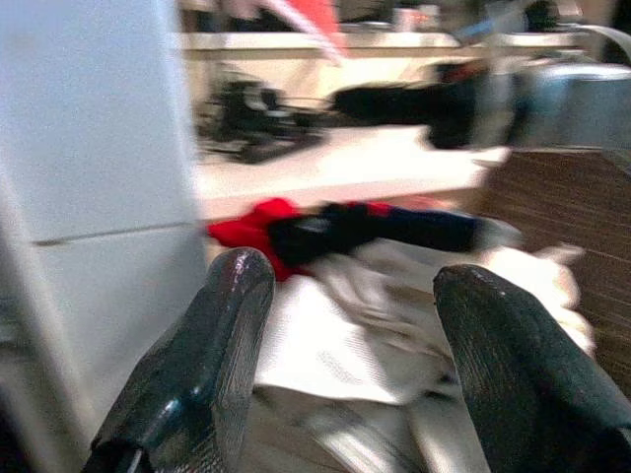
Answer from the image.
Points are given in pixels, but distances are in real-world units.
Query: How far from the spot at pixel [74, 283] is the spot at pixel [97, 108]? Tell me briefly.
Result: Looks like 14.2 cm.
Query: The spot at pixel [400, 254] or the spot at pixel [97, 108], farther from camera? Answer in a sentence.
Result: The spot at pixel [400, 254] is farther.
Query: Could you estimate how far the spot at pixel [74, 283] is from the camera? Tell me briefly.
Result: Approximately 32.5 cm.
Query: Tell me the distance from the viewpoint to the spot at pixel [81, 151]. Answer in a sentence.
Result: The camera is 29.0 cm from the spot at pixel [81, 151].
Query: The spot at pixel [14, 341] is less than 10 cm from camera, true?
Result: nope
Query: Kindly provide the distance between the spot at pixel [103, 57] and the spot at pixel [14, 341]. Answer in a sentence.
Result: They're about 22.9 cm apart.
